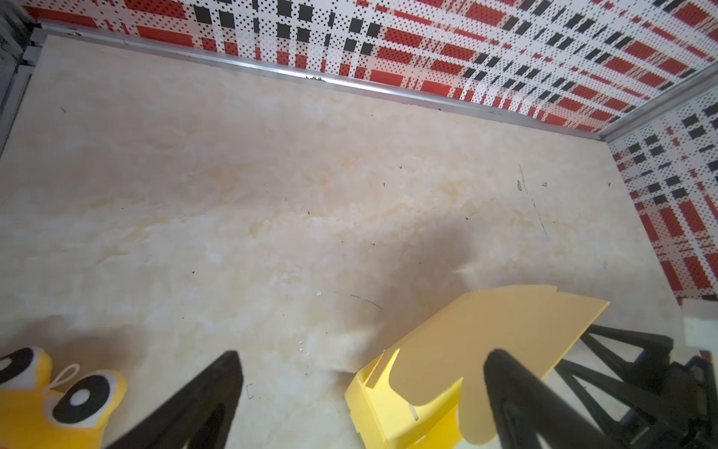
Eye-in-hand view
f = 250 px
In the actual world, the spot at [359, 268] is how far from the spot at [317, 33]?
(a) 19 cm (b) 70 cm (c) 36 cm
(c)
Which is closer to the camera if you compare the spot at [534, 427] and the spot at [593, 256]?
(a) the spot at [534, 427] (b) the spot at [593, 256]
(a)
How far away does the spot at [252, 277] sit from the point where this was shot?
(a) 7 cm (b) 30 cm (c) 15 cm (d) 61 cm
(b)
